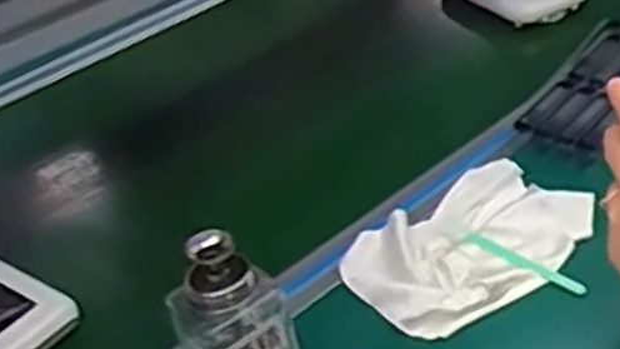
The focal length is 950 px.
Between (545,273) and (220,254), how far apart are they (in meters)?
0.22

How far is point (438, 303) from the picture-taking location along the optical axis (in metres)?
0.60

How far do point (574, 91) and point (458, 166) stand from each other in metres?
0.12

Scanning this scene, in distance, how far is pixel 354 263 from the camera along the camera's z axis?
2.139ft

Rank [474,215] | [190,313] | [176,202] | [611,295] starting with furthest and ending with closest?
[176,202] → [474,215] → [611,295] → [190,313]

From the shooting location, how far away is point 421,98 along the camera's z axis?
0.96 metres

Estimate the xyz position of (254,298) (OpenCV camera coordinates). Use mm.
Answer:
(-30, 68, 534)

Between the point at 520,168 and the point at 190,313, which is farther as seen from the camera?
the point at 520,168

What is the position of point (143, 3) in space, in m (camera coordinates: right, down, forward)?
(-0.106, -0.110, 0.623)

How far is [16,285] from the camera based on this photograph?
655 mm

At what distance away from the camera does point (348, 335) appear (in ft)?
1.98

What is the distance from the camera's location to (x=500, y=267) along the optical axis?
2.045ft

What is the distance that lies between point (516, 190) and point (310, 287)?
0.559ft

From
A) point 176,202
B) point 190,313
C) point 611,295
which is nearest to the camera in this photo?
point 190,313

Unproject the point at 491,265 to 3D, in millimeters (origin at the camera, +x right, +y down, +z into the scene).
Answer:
(120, 61, 623)

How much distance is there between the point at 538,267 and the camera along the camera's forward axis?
619mm

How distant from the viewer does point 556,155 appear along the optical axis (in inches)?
28.10

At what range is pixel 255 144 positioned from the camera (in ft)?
3.11

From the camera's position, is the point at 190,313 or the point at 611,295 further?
the point at 611,295

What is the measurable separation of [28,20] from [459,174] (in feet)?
1.08

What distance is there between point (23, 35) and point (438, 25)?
0.50m

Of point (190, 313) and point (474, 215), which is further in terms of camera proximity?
point (474, 215)
